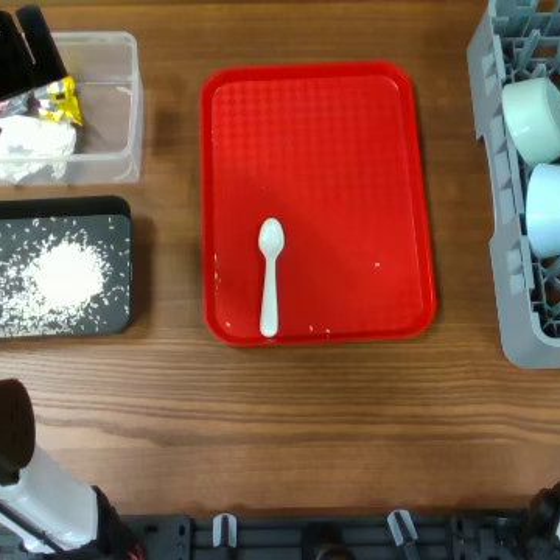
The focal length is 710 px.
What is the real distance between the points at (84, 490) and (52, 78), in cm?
38.2
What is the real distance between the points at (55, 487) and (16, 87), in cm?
34.5
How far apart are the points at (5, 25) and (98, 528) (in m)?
0.462
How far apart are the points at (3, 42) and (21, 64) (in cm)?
2.2
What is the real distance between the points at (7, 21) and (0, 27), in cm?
0.8
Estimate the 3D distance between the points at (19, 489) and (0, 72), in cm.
34.6
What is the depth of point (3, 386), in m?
0.475
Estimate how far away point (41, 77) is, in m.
0.629
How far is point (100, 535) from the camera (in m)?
0.679
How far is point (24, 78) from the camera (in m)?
0.610
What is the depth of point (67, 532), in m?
0.634
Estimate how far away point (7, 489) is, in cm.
52.1
